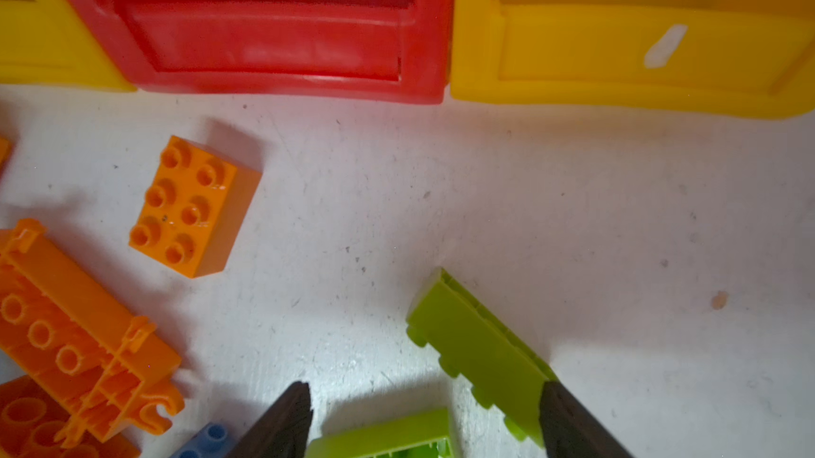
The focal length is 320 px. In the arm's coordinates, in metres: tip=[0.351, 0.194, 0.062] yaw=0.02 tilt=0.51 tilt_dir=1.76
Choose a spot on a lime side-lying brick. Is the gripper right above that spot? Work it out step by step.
Lime side-lying brick: pixel (476, 358)
Where the gripper would land: (428, 340)
Gap right in the image ≈ 0.019 m
Gap up in the image ≈ 0.004 m
Image right, in the arm's axes = (cos(yaw), sin(yaw)) = (cos(0.02), sin(0.02)) = (1.000, 0.020)
Image up, in the arm's axes = (-sin(yaw), cos(yaw)) = (-0.020, 1.000)
Move = gap right × image right + gap up × image up = 0.019 × (1.000, 0.020) + 0.004 × (-0.020, 1.000) = (0.019, 0.004) m
Target = tip + move = (0.351, 0.194) + (0.019, 0.004) = (0.370, 0.198) m
Distance to move = √(0.019² + 0.004²) = 0.019 m
Lined up (within 0.02 m)? 0.019 < 0.02, so yes
